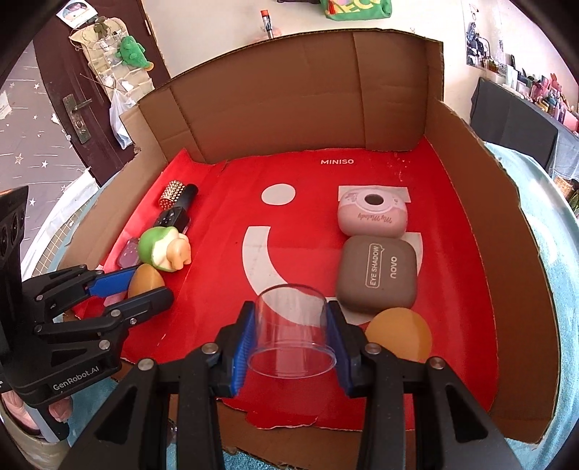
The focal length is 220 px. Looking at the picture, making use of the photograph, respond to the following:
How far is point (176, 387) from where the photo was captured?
6.2 cm

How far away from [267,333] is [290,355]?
2.4 cm

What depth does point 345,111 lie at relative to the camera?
18.8cm

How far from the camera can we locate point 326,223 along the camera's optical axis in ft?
0.559

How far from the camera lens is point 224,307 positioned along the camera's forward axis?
0.143 metres

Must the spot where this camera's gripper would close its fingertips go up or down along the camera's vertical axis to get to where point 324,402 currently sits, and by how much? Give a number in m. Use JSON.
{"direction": "down", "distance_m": 0.043}

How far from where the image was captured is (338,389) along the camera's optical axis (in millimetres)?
99

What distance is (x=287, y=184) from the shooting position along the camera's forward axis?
209mm

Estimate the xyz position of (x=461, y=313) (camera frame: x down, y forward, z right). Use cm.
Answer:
(3.7, 9.8, 10.1)

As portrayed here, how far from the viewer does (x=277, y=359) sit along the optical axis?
10.4cm

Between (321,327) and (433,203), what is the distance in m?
0.142

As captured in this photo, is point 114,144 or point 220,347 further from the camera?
point 114,144

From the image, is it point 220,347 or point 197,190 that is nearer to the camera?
point 220,347

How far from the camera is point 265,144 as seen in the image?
24.0cm

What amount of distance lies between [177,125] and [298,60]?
175 mm

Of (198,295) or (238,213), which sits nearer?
(198,295)

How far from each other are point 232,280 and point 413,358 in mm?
126

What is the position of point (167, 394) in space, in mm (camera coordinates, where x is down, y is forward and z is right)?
(54, 61, -46)

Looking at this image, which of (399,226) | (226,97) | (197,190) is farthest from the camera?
(197,190)

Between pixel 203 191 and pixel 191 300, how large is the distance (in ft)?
0.456

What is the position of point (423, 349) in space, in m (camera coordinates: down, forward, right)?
(0.048, 0.086, 0.065)

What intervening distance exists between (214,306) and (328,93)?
0.707ft

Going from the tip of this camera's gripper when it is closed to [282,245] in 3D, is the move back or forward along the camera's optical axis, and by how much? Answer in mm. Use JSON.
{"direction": "forward", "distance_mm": 35}

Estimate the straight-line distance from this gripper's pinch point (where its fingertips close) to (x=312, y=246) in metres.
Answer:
0.052

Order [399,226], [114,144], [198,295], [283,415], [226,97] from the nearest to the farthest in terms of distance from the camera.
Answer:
[283,415] < [399,226] < [198,295] < [226,97] < [114,144]

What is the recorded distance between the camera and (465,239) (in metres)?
0.113

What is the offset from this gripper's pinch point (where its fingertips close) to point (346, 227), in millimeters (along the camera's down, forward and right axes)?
(-52, 16, 37)
